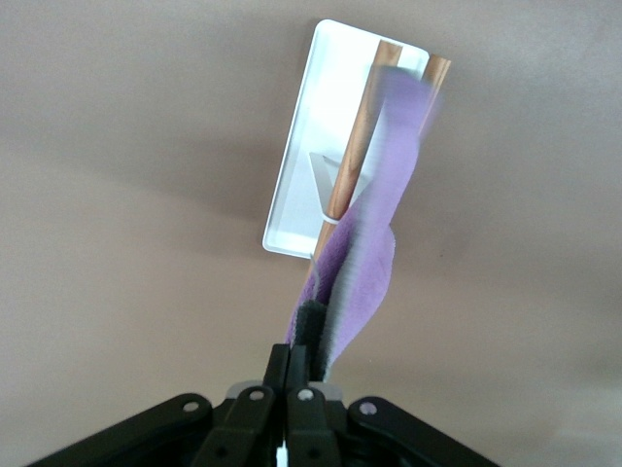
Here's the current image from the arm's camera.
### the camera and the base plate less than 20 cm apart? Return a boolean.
False

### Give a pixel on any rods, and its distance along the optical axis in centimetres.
(355, 147), 25.0 cm

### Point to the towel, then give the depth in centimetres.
(364, 263), 16.8 cm

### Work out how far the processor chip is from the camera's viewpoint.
I can't see the processor chip here.

